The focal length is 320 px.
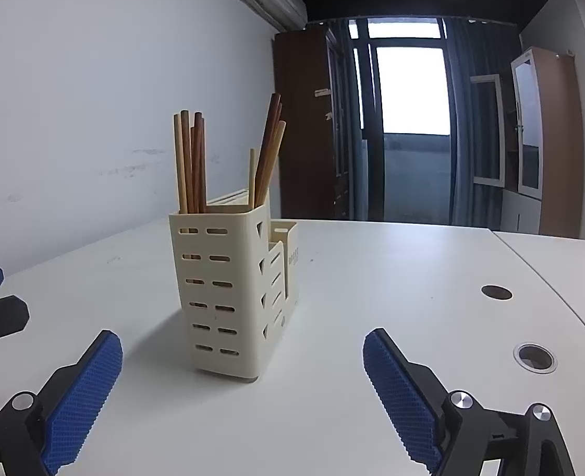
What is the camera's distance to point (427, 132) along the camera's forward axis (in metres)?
3.023

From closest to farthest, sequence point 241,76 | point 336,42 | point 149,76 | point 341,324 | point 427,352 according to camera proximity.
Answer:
point 427,352
point 341,324
point 149,76
point 241,76
point 336,42

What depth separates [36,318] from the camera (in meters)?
0.380

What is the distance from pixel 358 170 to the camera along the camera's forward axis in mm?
3248

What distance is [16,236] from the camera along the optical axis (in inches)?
24.81

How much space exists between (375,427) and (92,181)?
1.037 m

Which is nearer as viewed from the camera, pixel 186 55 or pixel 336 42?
pixel 186 55

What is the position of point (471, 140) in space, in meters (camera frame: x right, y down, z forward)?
(1.782, -0.957, 2.684)

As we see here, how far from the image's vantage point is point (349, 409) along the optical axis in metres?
0.251

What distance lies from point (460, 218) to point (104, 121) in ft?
10.053

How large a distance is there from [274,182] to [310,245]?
172.3 centimetres

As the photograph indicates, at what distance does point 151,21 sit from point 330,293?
132.3cm

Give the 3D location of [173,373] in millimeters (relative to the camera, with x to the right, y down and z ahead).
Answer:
(-123, 143, 299)

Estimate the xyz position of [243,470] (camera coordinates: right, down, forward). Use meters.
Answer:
(-0.030, 0.169, 0.187)

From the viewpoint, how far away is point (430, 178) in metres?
3.142

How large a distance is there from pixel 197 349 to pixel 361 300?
0.883 ft

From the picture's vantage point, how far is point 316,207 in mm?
2450

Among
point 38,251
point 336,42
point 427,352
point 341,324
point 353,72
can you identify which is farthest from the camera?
point 353,72

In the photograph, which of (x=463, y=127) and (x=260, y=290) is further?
(x=463, y=127)

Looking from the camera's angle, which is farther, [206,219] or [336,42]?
[336,42]

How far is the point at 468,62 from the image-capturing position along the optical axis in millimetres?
2492

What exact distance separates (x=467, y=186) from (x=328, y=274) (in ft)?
9.357

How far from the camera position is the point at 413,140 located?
10.196 feet
